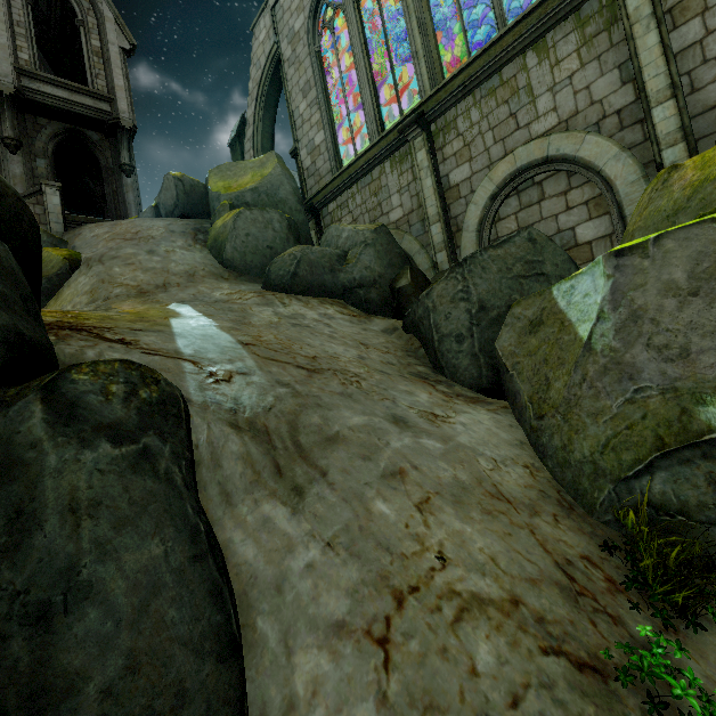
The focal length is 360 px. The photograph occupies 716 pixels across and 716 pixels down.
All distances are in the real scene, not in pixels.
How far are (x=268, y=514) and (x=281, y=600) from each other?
1.88 ft

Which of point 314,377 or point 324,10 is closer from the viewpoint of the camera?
point 314,377

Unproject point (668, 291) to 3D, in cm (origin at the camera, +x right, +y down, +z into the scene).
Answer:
(272, -58, 317)

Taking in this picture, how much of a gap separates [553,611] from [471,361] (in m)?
3.83

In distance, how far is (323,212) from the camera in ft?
45.3

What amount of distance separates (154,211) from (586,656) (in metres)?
15.9

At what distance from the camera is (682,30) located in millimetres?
6275

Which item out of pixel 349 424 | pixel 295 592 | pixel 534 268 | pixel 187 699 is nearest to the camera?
pixel 187 699

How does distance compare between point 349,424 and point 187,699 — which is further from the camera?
point 349,424

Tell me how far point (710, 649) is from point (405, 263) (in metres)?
9.78

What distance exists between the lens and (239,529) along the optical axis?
251 centimetres

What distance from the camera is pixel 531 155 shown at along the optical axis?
8.12 metres

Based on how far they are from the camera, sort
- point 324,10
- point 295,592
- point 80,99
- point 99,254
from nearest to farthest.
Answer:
point 295,592 → point 99,254 → point 324,10 → point 80,99

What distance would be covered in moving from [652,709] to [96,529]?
8.96 ft

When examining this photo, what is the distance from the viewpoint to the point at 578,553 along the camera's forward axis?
268 centimetres

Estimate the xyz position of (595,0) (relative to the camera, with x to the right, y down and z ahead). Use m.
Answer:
(4.68, -7.03, 7.12)

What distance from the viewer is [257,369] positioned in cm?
406

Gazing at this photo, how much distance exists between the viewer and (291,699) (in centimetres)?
184

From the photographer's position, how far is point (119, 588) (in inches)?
54.6

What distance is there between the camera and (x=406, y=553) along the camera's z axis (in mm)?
2455

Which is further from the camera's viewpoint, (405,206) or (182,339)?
(405,206)

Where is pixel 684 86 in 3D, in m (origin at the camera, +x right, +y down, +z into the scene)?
(5.72, -4.76, 6.33)

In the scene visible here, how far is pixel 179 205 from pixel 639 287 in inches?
554
